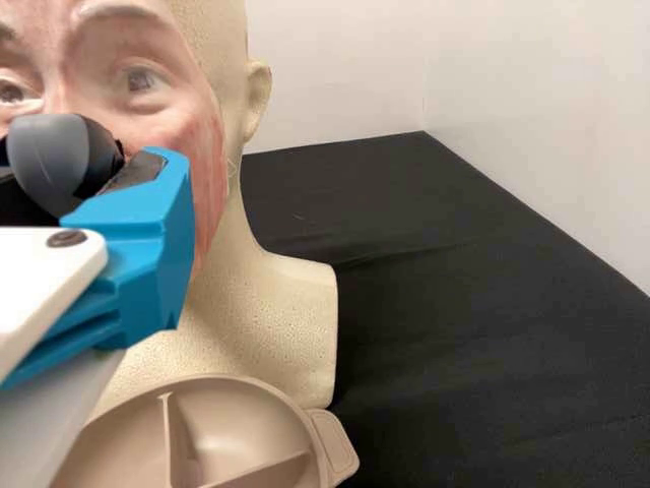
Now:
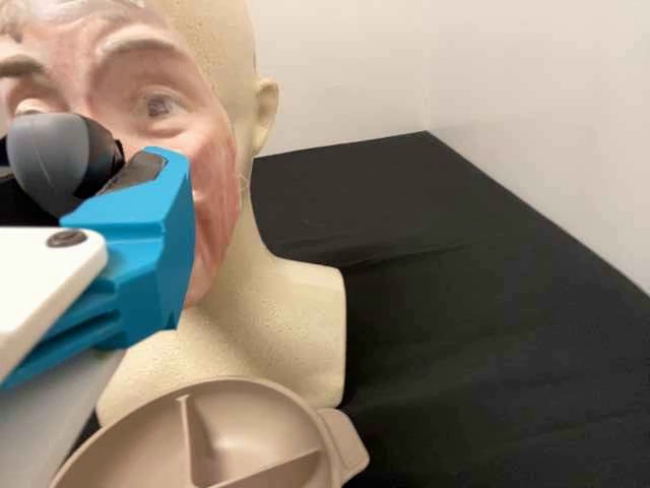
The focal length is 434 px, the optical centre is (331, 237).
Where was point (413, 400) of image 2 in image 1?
[406, 401]
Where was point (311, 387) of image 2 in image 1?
[300, 387]
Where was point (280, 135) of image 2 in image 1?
[275, 132]
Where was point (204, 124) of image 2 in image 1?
[189, 102]
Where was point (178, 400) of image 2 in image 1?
[159, 398]
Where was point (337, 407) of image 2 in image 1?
[327, 407]
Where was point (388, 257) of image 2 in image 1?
[382, 255]
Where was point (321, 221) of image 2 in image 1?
[315, 218]
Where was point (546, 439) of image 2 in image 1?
[544, 443]
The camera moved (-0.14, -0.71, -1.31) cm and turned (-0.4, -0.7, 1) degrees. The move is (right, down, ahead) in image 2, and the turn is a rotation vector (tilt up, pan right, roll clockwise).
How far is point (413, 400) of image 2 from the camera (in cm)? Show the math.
In image 1: (406, 401)
Lens distortion: small
Without the rotation = (406, 401) rotated by (0.4, 0.7, -1) degrees = (414, 397)
Disparity in y = 397 - 400 = -3 px, too small to triangulate
Estimated depth ≈ 33.5 cm
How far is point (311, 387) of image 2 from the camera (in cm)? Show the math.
In image 1: (300, 387)
Lens distortion: small
Without the rotation = (300, 387) rotated by (0.4, 0.7, -1) degrees = (308, 384)
Disparity in x = 308 - 311 = -3 px, too small to triangulate
Estimated depth ≈ 33.3 cm
